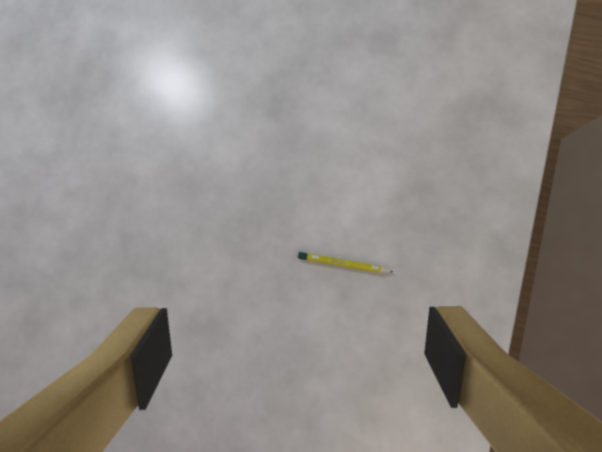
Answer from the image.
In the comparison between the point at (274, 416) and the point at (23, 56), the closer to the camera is the point at (274, 416).
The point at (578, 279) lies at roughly 33.4 inches from the camera.
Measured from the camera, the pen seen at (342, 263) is 15.4 inches away.
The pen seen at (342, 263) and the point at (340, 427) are 6.2 inches apart.
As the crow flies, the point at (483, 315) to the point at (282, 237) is 8.3 inches.
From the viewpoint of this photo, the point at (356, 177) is 16.2 inches away.
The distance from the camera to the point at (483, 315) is 15.2 inches.
